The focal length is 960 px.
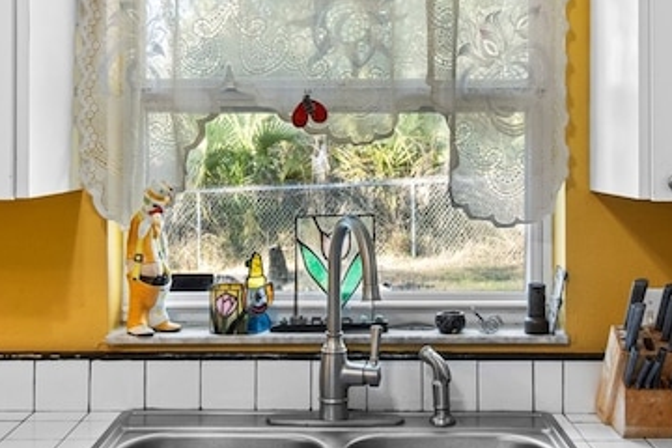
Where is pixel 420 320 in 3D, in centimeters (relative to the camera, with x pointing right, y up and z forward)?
(19, -22, 222)

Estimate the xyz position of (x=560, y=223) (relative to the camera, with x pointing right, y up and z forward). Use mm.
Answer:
(504, 3, 2160)

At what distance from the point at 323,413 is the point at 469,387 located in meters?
0.33

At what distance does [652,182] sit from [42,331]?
4.33ft

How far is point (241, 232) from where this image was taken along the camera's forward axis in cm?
223

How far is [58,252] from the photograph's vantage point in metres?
2.13

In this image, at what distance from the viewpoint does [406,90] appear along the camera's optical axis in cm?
210

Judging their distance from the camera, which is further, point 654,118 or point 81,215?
point 81,215

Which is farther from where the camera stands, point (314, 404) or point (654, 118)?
point (314, 404)

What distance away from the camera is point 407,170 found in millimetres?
2210

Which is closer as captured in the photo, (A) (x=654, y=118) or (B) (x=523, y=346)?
(A) (x=654, y=118)

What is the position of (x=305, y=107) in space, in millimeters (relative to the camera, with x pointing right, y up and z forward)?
(-67, 253, 2071)

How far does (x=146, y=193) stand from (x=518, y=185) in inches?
32.0

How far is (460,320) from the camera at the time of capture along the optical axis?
2.14m

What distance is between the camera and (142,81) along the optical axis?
2.09 m

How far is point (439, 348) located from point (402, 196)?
0.36 metres

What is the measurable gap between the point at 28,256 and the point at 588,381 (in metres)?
1.25

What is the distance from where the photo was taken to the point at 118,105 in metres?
2.08

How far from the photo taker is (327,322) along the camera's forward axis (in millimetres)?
1993

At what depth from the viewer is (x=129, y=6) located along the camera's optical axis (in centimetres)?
206

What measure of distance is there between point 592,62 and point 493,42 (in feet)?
0.72
